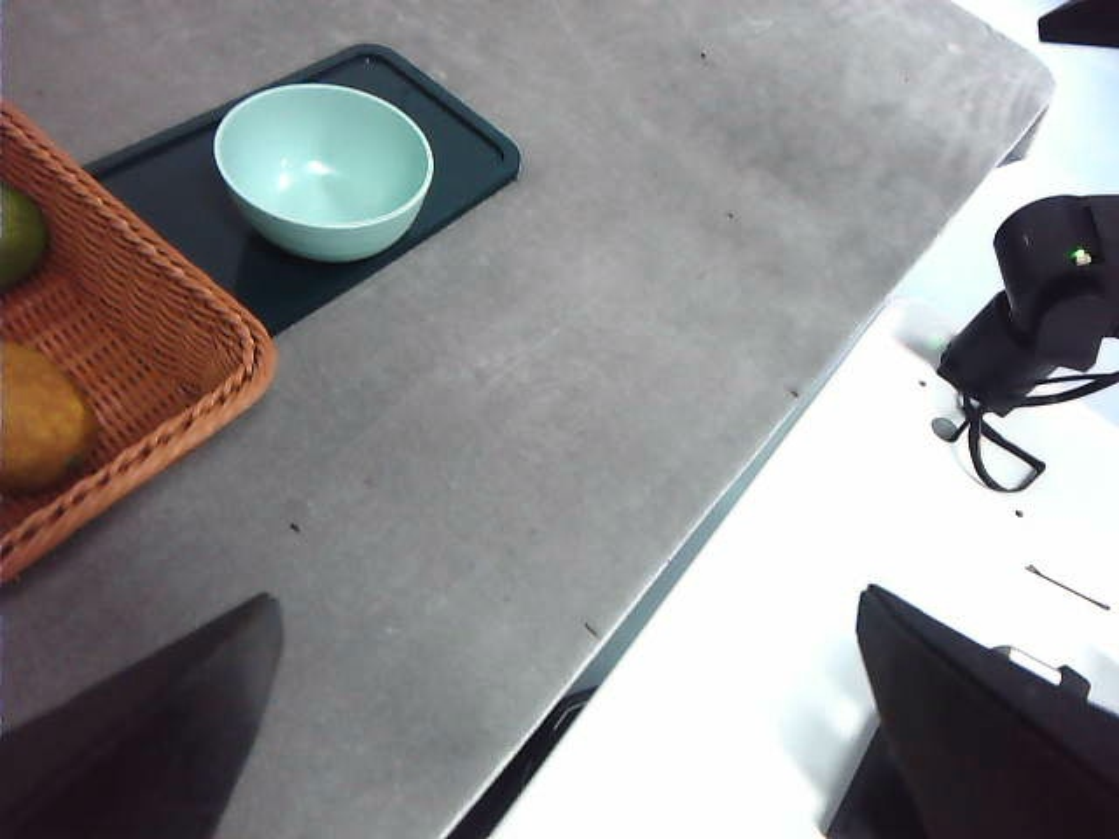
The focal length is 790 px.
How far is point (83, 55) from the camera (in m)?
0.54
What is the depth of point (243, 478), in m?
0.41
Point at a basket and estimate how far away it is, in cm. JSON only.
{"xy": [165, 353], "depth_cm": 41.2}
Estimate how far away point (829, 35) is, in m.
0.78
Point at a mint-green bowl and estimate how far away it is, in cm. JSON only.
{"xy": [324, 165], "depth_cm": 52.3}
